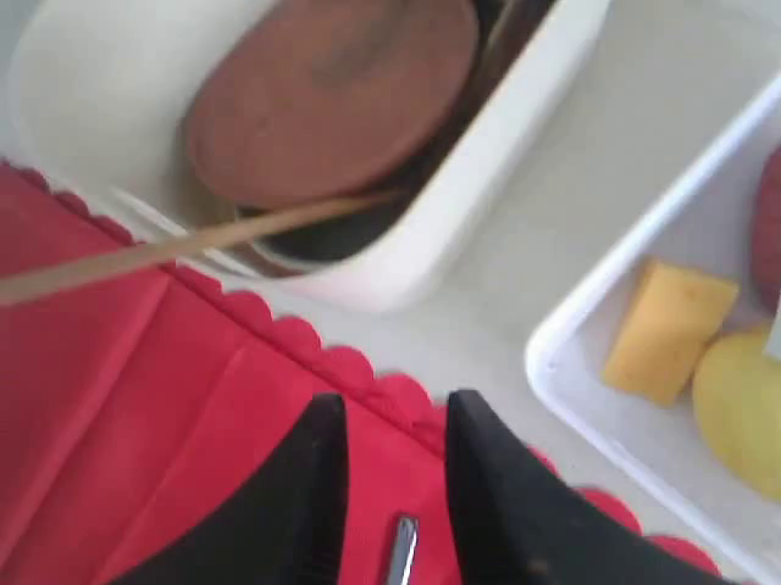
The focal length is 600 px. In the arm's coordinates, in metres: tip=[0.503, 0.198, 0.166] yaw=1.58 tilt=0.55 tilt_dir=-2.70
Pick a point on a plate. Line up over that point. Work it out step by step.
Plate: pixel (331, 92)
Going straight down, the gripper lands at: (475, 387)
Offset right in the picture: about -0.061 m
Offset up in the picture: about 0.135 m
Picture right, in the arm's axes = (cos(yaw), sin(yaw)) = (cos(1.58), sin(1.58)) = (-0.009, 1.000)
Picture up, in the arm's axes = (-sin(yaw), cos(yaw)) = (-1.000, -0.009)
Move = offset right * picture right + offset up * picture up = -0.061 * (-0.009, 1.000) + 0.135 * (-1.000, -0.009) = (-0.134, -0.062) m
Target = tip + move = (0.503, 0.198) + (-0.134, -0.062) = (0.369, 0.136) m
Length of the move = sqrt((-0.134)^2 + (-0.062)^2) = 0.148 m
Lined up already (within 0.02 m)? 0.148 >= 0.02, so no
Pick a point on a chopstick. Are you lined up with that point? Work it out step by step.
Chopstick: pixel (184, 250)
Going straight down, the gripper lands at: (475, 387)
Offset right in the picture: about -0.080 m
Offset up in the picture: about 0.048 m
Picture right, in the arm's axes = (cos(yaw), sin(yaw)) = (cos(1.58), sin(1.58)) = (-0.009, 1.000)
Picture up, in the arm's axes = (-sin(yaw), cos(yaw)) = (-1.000, -0.009)
Move = offset right * picture right + offset up * picture up = -0.080 * (-0.009, 1.000) + 0.048 * (-1.000, -0.009) = (-0.047, -0.080) m
Target = tip + move = (0.503, 0.198) + (-0.047, -0.080) = (0.456, 0.118) m
Length of the move = sqrt((-0.047)^2 + (-0.080)^2) = 0.093 m
Lined up (within 0.02 m)? 0.093 >= 0.02, so no
